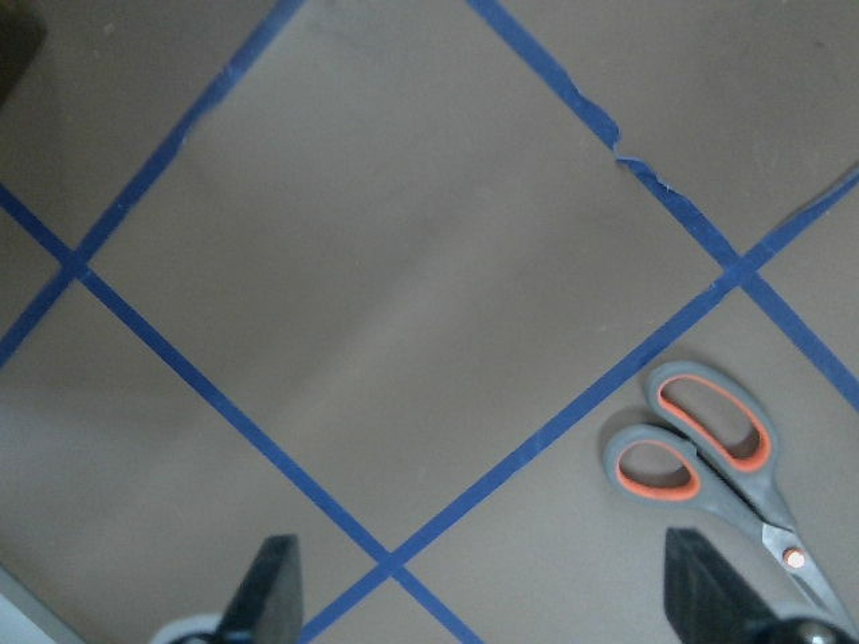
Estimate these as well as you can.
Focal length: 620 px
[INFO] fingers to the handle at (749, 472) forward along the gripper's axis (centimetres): 14
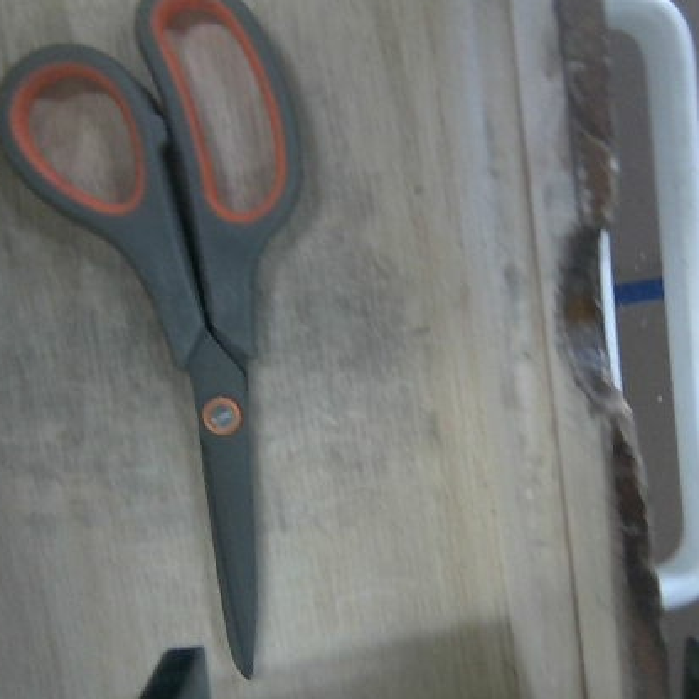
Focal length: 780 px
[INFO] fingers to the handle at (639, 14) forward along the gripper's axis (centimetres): 5
